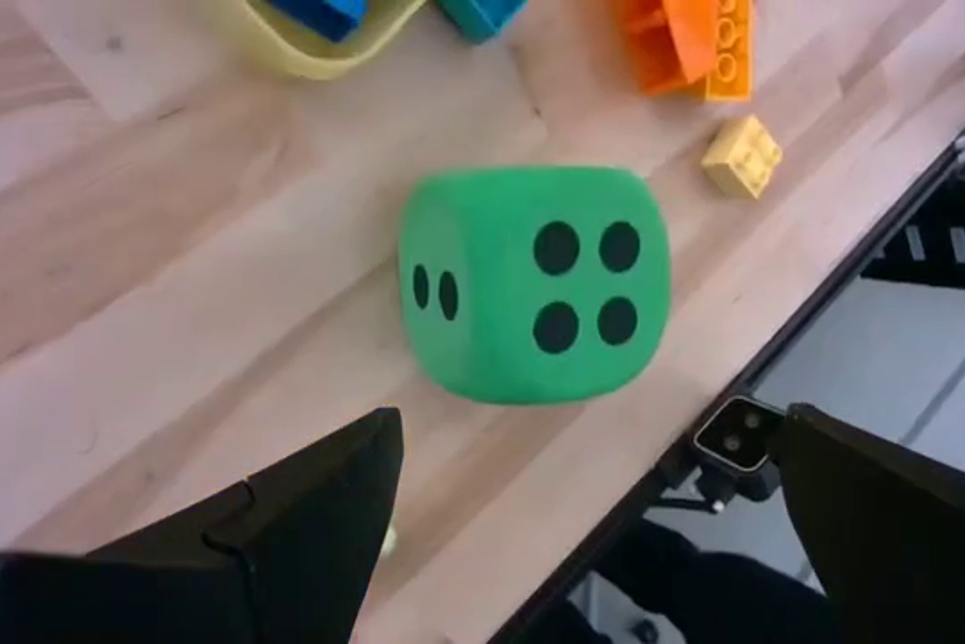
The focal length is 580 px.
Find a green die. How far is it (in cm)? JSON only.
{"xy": [535, 271], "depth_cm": 18.1}
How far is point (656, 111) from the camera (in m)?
0.294
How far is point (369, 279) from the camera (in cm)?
23.5
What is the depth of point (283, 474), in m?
0.077
